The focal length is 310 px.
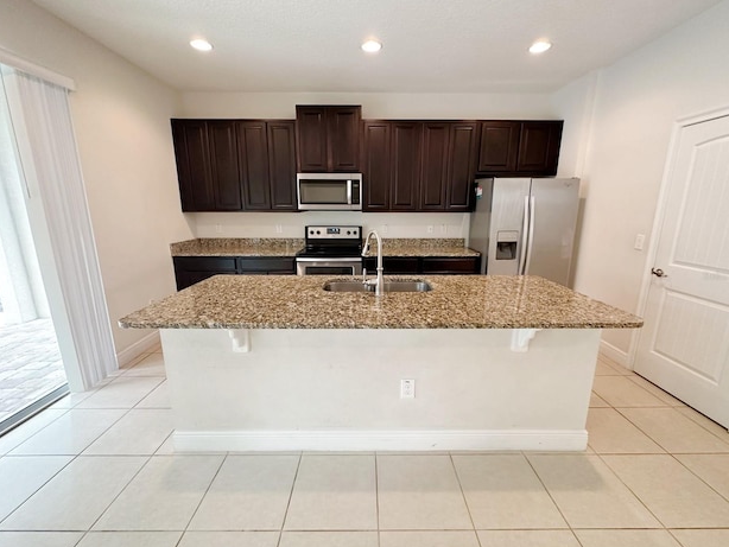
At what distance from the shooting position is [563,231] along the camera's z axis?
10.3 ft

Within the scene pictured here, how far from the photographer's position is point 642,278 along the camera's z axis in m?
2.52

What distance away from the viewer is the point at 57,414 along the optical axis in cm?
214

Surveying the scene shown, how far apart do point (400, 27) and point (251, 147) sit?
207 centimetres

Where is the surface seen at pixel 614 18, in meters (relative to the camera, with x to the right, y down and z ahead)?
(1.70, -1.73, 2.11)

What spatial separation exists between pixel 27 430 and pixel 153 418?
28.6 inches

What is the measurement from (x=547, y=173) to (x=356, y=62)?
7.99 feet

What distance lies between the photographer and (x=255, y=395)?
1.74 meters

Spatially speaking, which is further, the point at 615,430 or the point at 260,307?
the point at 615,430

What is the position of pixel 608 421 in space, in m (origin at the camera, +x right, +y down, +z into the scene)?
(1.59, 0.97, 2.02)

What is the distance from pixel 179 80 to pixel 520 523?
14.8 feet

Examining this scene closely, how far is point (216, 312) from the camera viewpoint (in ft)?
4.74

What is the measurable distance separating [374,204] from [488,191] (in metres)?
1.25

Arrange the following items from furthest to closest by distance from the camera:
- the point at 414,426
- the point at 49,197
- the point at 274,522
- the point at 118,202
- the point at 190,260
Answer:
the point at 190,260 → the point at 118,202 → the point at 49,197 → the point at 414,426 → the point at 274,522

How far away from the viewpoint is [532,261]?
3.20 meters

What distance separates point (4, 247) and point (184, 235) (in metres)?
1.76

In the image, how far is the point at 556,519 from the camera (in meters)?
1.39

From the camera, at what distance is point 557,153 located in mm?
3551

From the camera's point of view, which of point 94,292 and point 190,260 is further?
point 190,260

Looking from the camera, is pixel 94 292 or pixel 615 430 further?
pixel 94 292

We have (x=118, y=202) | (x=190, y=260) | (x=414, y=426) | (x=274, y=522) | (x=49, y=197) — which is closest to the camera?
(x=274, y=522)

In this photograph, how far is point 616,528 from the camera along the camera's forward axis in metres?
1.34

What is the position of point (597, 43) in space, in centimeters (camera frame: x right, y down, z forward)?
(184, -181, 246)
